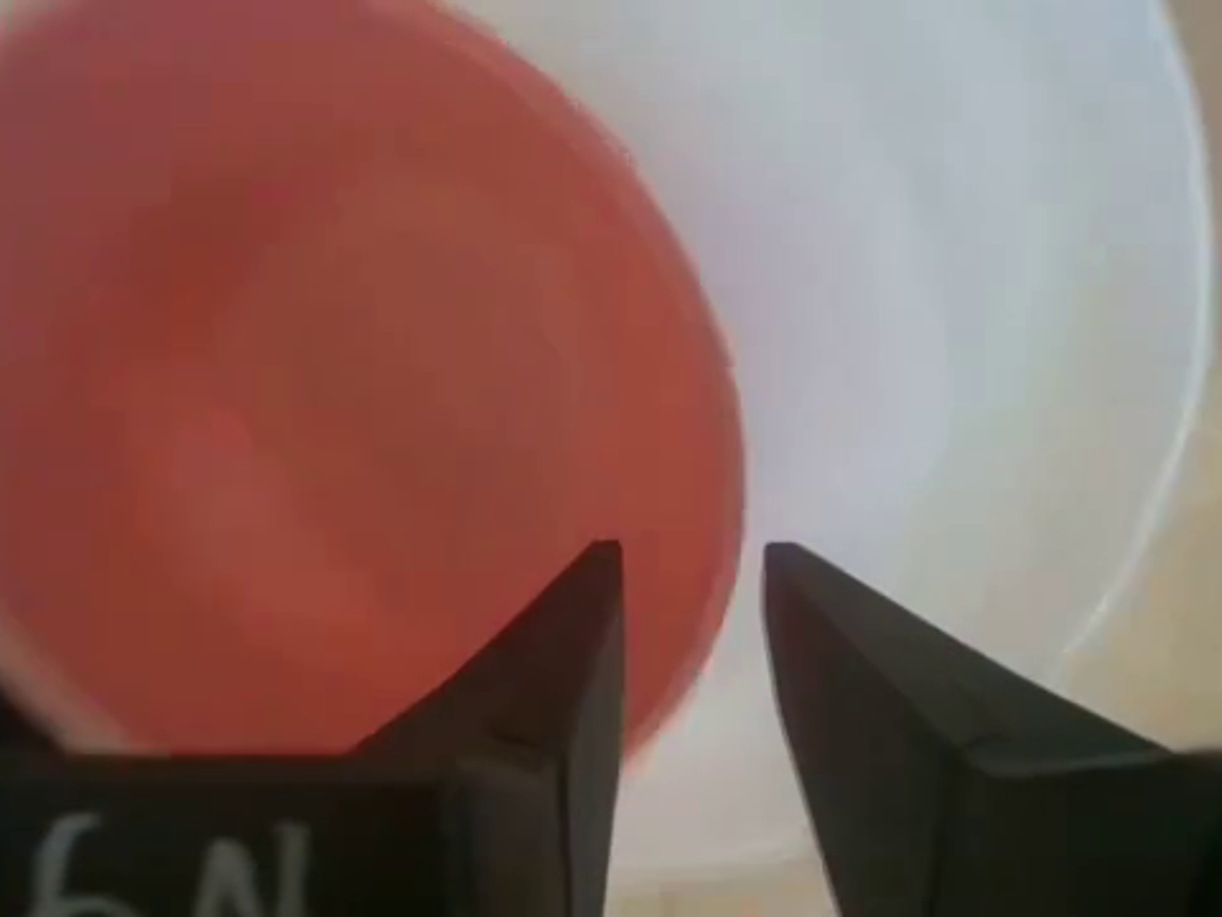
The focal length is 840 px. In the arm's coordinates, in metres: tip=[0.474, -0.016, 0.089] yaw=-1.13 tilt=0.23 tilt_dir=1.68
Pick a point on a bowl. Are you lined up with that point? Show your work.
Bowl: pixel (288, 383)
Where the gripper would land: (745, 430)
Error right in the image ≈ -0.104 m
Error up in the image ≈ 0.010 m
Image right, in the arm's axes = (cos(yaw), sin(yaw)) = (cos(-1.13), sin(-1.13)) = (0.427, -0.904)
Image up, in the arm's axes = (-sin(yaw), cos(yaw)) = (0.904, 0.427)
Move = error right × image right + error up × image up = -0.104 × (0.427, -0.904) + 0.010 × (0.904, 0.427) = (-0.035, 0.098) m
Goal = tip + move = (0.474, -0.016) + (-0.035, 0.098) = (0.439, 0.082) m
Length of the move = √((-0.035)² + 0.098²) = 0.104 m
Lined up (within 0.02 m)? 0.104 ≥ 0.02, so no
